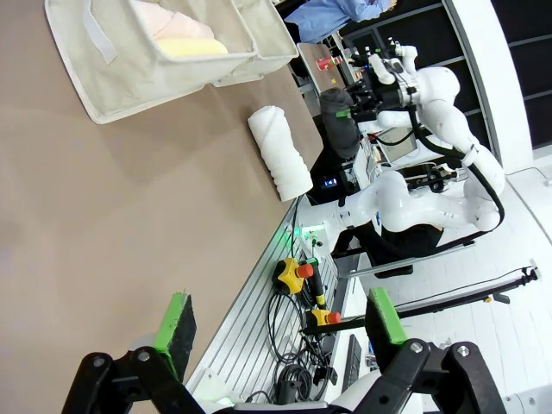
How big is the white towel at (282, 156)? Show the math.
Actual size ~ 20.6 cm
Opposite edges: (262, 109), (299, 195)
Size in the image = sqrt((299 - 262)**2 + (195 - 109)**2) = 94 px
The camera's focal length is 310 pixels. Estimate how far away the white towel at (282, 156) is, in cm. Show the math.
Depth = focal length * actual size / size in the image = 310 * 20.6 / 94 = 67.9 cm
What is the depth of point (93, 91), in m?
0.314
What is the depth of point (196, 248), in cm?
44.1
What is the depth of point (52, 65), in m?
0.281
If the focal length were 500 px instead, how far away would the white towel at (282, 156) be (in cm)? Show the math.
Depth = focal length * actual size / size in the image = 500 * 20.6 / 94 = 109.6 cm
